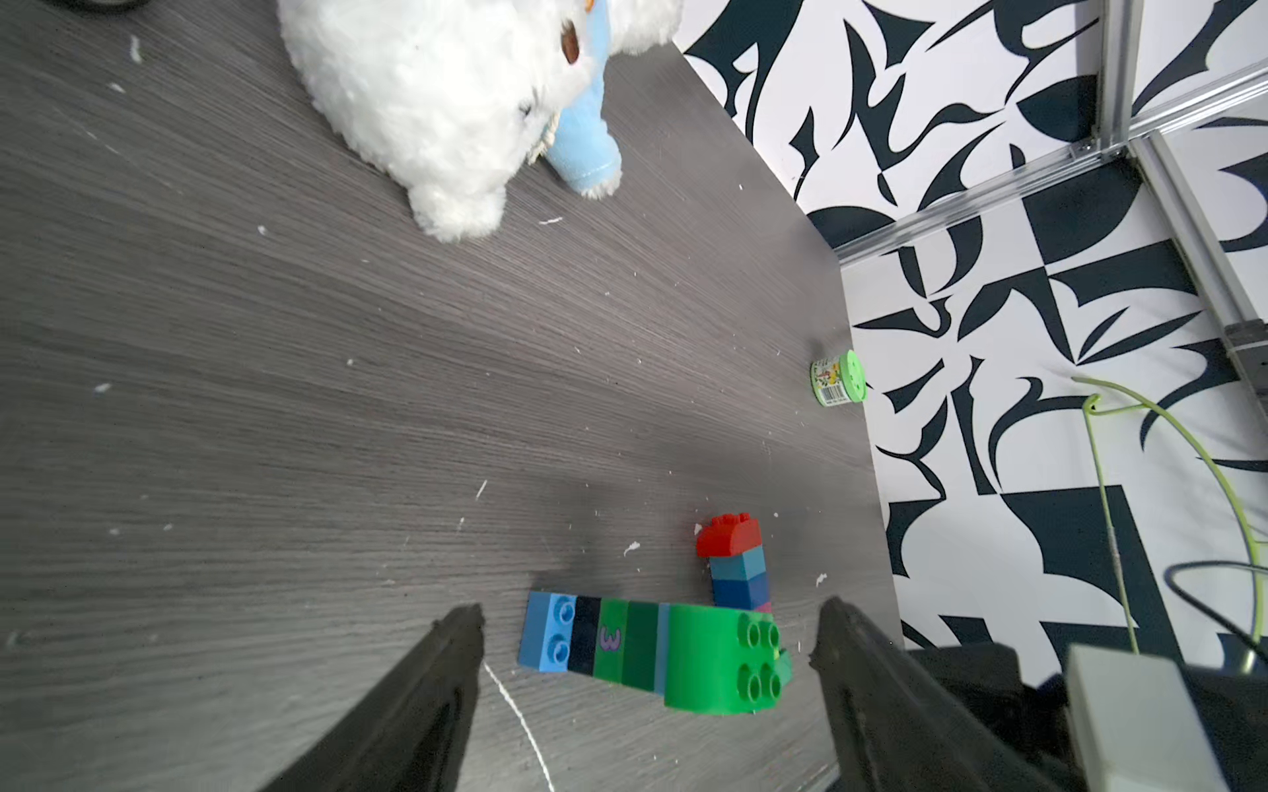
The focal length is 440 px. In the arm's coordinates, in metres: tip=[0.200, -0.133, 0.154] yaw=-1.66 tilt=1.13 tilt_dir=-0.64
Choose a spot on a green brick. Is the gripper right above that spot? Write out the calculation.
Green brick: pixel (644, 612)
Where the gripper would land: (388, 610)
Error right in the picture ~ 0.071 m
Error up in the picture ~ -0.001 m
Picture right, in the arm's axes = (cos(yaw), sin(yaw)) = (cos(-1.66), sin(-1.66)) = (-0.089, -0.996)
Picture up, in the arm's axes = (-sin(yaw), cos(yaw)) = (0.996, -0.089)
Move = error right * picture right + error up * picture up = 0.071 * (-0.089, -0.996) + (-0.001) * (0.996, -0.089) = (-0.007, -0.071) m
Target = tip + move = (0.200, -0.133) + (-0.007, -0.071) = (0.193, -0.204) m
Length of the move = sqrt((-0.007)**2 + (-0.071)**2) = 0.071 m
Lined up (within 0.02 m)? 0.071 >= 0.02, so no
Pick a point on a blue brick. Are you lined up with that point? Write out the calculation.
Blue brick: pixel (552, 608)
Where the gripper would land: (388, 610)
Error right in the picture ~ 0.066 m
Error up in the picture ~ -0.001 m
Picture right, in the arm's axes = (cos(yaw), sin(yaw)) = (cos(-1.66), sin(-1.66)) = (-0.089, -0.996)
Picture up, in the arm's axes = (-sin(yaw), cos(yaw)) = (0.996, -0.089)
Move = error right * picture right + error up * picture up = 0.066 * (-0.089, -0.996) + (-0.001) * (0.996, -0.089) = (-0.007, -0.066) m
Target = tip + move = (0.200, -0.133) + (-0.007, -0.066) = (0.193, -0.199) m
Length of the move = sqrt((-0.007)**2 + (-0.066)**2) = 0.066 m
Lined up (within 0.02 m)? 0.066 >= 0.02, so no
